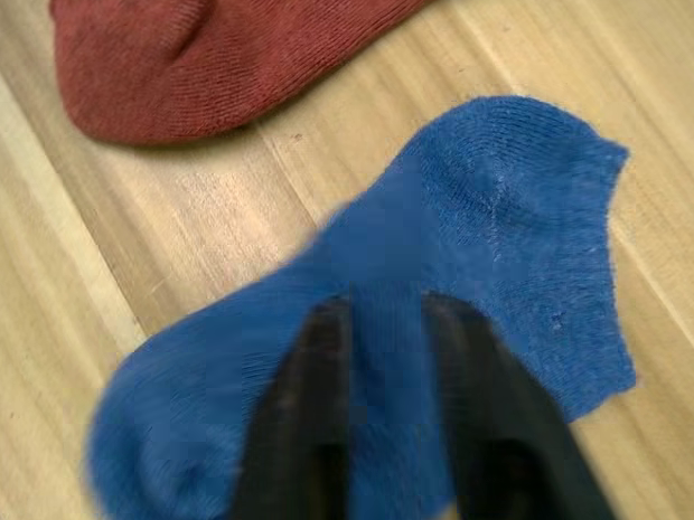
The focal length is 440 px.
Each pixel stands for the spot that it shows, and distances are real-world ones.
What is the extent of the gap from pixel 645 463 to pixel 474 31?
176mm

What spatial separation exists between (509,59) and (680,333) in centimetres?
12.5

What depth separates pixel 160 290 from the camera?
0.147m

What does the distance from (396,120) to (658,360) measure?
133mm

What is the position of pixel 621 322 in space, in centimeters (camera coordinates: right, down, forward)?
(10.3, 2.3, 16.1)

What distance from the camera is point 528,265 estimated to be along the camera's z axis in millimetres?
142

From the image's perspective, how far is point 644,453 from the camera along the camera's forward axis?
155mm

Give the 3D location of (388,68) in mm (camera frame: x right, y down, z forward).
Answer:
(16, -73, 166)

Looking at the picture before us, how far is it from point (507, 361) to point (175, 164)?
0.129 m

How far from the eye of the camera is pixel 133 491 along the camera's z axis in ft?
0.318

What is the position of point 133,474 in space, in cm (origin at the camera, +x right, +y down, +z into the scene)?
(-4.9, 4.9, 9.9)

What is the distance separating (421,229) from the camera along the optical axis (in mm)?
134

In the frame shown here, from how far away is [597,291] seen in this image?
0.141 metres

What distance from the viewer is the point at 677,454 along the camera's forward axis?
0.156 metres

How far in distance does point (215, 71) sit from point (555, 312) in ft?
0.466

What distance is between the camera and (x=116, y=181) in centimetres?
15.2

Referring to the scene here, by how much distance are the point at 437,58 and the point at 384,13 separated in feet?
0.086

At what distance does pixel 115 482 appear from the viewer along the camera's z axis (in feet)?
0.322
